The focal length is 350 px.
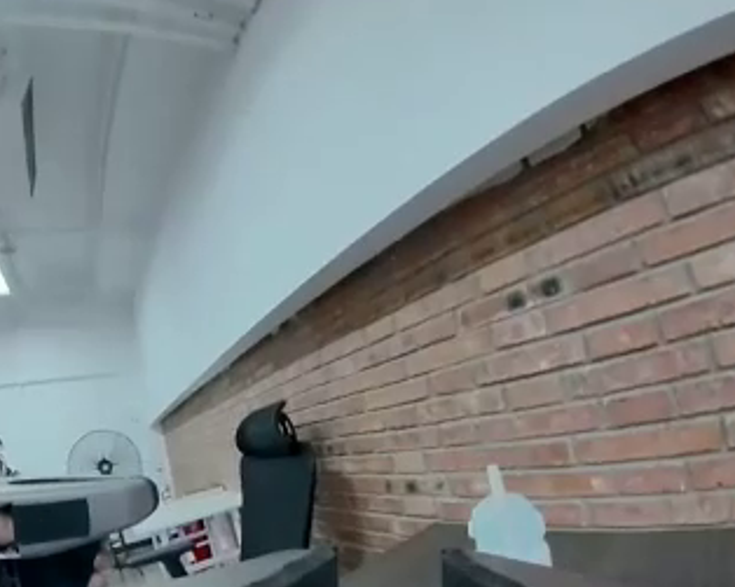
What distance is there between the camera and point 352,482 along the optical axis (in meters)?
0.971

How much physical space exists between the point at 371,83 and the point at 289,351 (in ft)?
2.975

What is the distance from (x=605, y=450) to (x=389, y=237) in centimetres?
61.3

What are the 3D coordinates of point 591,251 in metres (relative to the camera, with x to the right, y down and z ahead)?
(0.373, -0.085, 0.542)

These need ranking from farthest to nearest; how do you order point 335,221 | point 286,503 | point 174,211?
1. point 174,211
2. point 286,503
3. point 335,221

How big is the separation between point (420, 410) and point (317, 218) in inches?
21.43

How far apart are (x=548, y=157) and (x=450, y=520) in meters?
0.798

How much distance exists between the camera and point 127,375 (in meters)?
3.632

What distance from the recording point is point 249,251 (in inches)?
48.76

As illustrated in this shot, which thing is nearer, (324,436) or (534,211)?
(534,211)

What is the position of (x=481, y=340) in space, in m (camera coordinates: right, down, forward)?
(0.230, 0.090, 0.689)

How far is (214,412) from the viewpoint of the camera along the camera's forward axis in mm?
2013

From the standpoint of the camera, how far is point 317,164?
92.7 centimetres

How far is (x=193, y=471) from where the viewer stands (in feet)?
8.368

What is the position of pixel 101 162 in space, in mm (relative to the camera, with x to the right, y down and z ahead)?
(-1929, -1044, 2304)

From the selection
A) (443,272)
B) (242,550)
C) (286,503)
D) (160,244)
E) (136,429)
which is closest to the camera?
(443,272)

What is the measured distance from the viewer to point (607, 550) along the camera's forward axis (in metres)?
0.378

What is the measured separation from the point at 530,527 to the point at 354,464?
772mm

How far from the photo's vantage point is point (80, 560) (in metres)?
0.133

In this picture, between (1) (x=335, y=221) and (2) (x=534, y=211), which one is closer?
(2) (x=534, y=211)

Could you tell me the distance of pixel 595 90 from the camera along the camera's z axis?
44.6cm

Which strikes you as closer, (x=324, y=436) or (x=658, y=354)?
(x=658, y=354)

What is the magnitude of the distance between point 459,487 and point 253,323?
85.4 cm
